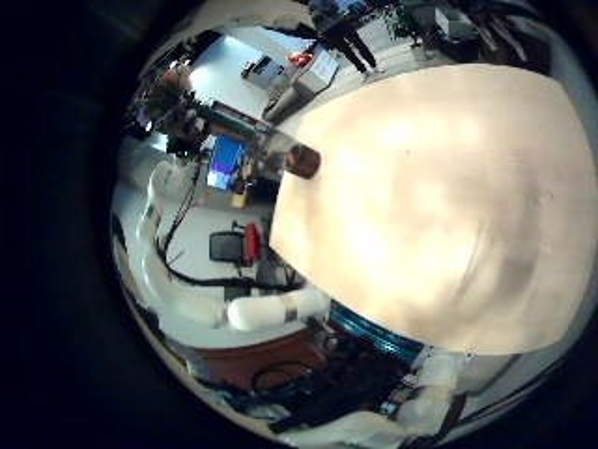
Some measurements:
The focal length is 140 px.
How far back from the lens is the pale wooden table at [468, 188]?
Around 22.9 cm.
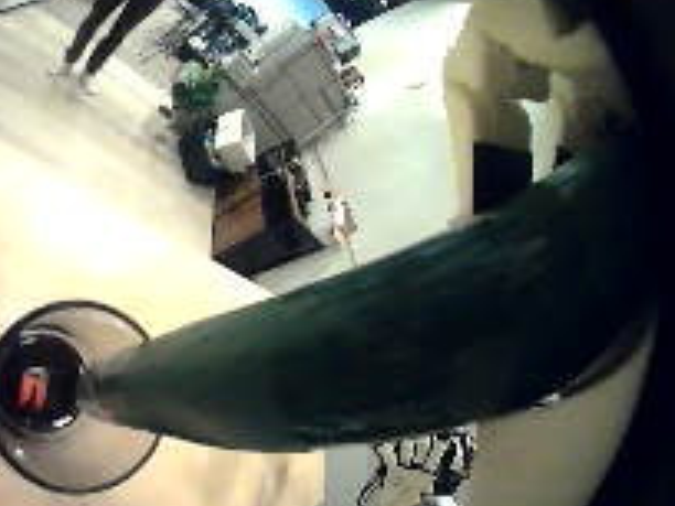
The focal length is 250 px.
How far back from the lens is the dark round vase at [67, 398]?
Around 11.9 cm.
